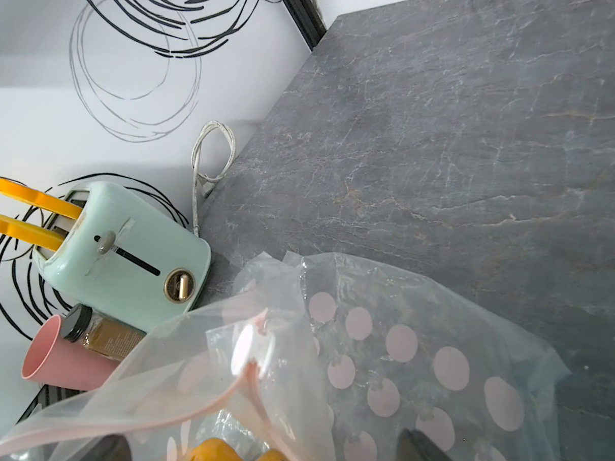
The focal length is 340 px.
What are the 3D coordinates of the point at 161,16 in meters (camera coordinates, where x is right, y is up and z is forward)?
(-0.221, 0.298, 0.505)

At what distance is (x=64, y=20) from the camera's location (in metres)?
0.433

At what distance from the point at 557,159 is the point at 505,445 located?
0.196 meters

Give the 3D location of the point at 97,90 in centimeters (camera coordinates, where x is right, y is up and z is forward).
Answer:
(-30.9, 19.2, 47.6)

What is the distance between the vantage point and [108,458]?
2.92 inches

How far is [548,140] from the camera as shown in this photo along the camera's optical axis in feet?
0.975

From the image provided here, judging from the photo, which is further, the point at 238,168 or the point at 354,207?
the point at 238,168

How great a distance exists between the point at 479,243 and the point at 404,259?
56mm

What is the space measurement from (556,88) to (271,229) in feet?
0.945

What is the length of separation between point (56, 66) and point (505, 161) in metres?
0.543

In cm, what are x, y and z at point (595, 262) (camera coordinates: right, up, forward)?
(17.6, -2.0, 23.7)

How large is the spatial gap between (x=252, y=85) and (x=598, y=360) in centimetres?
57.6

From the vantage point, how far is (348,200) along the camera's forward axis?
1.238 ft

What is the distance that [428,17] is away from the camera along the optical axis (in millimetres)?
469

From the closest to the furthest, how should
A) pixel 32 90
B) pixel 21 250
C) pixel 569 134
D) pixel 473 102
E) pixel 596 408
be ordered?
pixel 596 408 → pixel 569 134 → pixel 473 102 → pixel 32 90 → pixel 21 250

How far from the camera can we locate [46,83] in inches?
17.12

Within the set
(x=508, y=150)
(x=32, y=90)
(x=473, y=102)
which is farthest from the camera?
(x=32, y=90)

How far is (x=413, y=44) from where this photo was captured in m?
0.456

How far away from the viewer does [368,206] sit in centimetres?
35.7

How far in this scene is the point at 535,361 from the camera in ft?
0.729

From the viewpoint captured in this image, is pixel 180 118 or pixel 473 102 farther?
pixel 180 118

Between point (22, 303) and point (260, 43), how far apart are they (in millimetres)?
564

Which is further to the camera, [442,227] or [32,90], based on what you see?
[32,90]
